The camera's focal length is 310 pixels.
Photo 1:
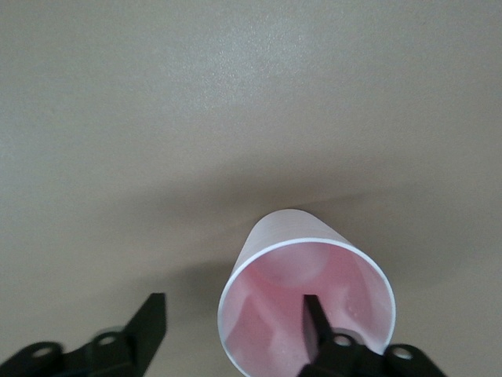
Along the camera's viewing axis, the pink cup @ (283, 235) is 14.3 centimetres out.
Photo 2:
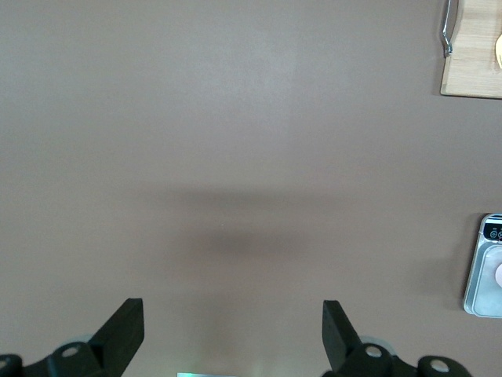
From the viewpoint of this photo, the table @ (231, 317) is 61.5 centimetres away.
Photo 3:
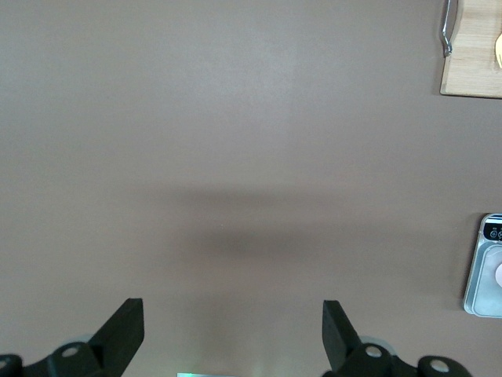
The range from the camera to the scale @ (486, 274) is 55.3 centimetres.
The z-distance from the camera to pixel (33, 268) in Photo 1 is 21.4 centimetres.
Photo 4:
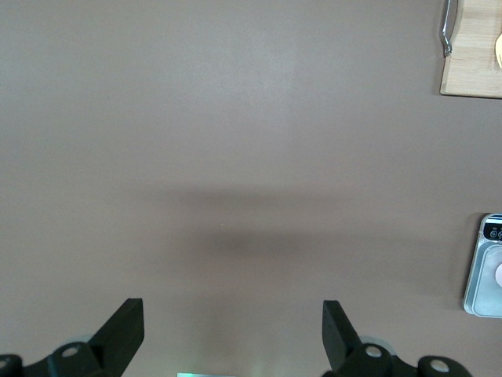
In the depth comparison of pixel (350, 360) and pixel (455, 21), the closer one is pixel (350, 360).
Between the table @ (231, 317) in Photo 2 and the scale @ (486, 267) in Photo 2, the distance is 48.9 centimetres.
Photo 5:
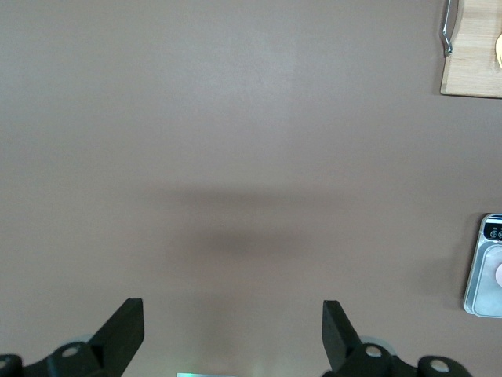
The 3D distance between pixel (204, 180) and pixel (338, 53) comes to 31.8 centimetres.
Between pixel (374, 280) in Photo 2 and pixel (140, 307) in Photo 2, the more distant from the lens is pixel (374, 280) in Photo 2.
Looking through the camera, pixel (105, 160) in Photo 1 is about 19.8 centimetres away.
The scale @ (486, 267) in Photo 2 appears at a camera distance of 55.1 centimetres.
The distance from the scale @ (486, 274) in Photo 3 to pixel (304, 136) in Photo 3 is 42.0 centimetres.
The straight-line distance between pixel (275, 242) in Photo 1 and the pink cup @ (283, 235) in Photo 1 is 0.9 centimetres.
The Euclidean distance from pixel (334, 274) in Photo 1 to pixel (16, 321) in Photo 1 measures 23.2 centimetres.
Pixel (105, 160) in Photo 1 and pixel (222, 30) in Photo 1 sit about 11.1 centimetres from each other.
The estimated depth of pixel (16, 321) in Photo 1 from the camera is 22.3 centimetres.
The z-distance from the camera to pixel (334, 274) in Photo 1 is 19.4 centimetres.
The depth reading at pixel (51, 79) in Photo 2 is 52.1 centimetres.
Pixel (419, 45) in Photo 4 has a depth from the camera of 50.2 centimetres.
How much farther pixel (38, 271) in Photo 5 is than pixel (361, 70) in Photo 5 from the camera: 8.7 centimetres.
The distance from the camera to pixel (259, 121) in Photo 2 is 53.3 centimetres.
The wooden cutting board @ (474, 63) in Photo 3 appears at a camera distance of 50.3 centimetres.
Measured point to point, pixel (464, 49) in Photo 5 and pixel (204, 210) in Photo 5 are 52.1 centimetres apart.
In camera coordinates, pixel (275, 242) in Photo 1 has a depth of 13.5 centimetres.
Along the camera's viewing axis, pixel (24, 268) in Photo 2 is 59.9 centimetres out.
